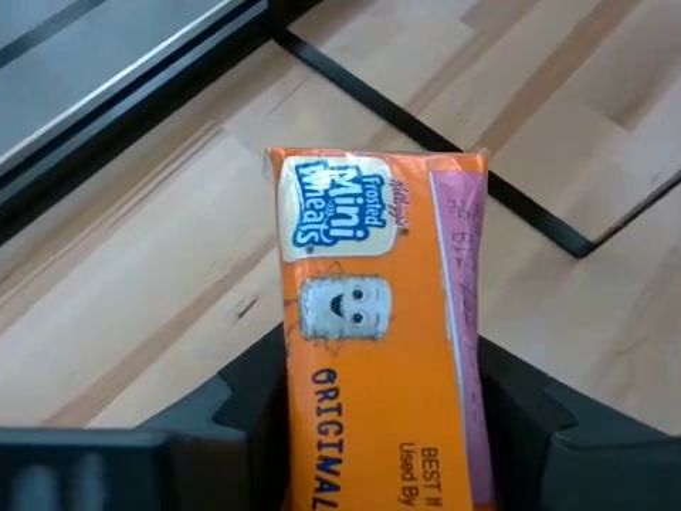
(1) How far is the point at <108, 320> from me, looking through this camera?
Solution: around 19.8 cm
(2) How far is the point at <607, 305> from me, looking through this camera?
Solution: around 20.2 cm
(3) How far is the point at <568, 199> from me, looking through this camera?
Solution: around 22.3 cm
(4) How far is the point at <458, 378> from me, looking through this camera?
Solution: around 6.9 cm
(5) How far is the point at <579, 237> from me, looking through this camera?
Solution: around 21.5 cm
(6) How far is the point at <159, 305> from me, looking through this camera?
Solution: around 20.1 cm
